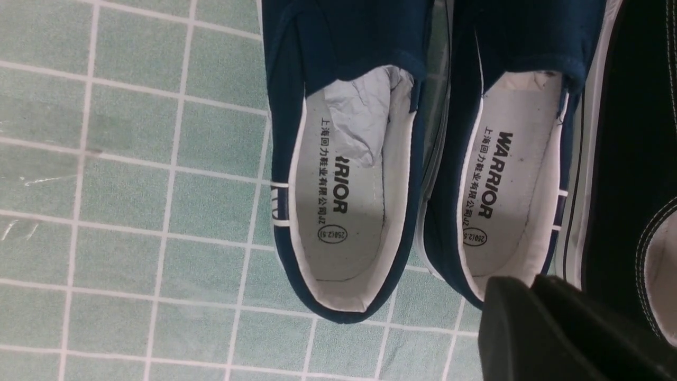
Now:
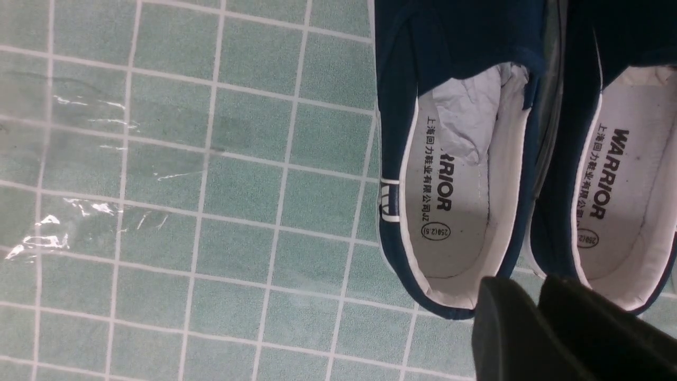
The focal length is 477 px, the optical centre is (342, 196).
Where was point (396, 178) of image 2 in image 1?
[286, 181]
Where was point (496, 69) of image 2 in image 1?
[384, 71]
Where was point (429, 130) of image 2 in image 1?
[324, 131]
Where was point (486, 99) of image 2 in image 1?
[377, 101]
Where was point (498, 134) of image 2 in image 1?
[389, 136]
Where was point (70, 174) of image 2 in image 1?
out of view
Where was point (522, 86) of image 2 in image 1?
[409, 89]
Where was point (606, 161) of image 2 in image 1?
[492, 162]
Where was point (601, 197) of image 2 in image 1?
[488, 197]
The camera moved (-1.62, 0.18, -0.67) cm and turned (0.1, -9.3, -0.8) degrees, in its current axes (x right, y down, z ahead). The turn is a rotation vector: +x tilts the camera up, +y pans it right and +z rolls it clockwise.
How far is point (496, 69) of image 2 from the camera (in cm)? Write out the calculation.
In image 1: (384, 71)
Lens distortion: small
With the camera's turn undone = (384, 71) rotated by (-0.1, 9.3, 0.8) degrees = (466, 70)
Parallax in x = 466 - 496 = -30 px
Pixels from centre = 466 - 342 = 124 px
Depth = (focal length × move right - pixels from centre × move ahead) / parallax = (477 × (-1.62) - 124 × (-0.67)) / (-30) = (-772.74 - (-83.08)) / (-30) = -689.66 / (-30) = 23.0 cm
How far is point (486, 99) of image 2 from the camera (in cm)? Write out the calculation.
In image 1: (377, 101)
Lens distortion: small
With the camera's turn undone = (377, 101) rotated by (-0.1, 9.3, 0.8) degrees = (458, 100)
Parallax in x = 458 - 486 = -28 px
Pixels from centre = 458 - 342 = 116 px
Depth = (focal length × move right - pixels from centre × move ahead) / parallax = (477 × (-1.62) - 116 × (-0.67)) / (-28) = (-772.74 - (-77.72)) / (-28) = -695.02 / (-28) = 24.8 cm
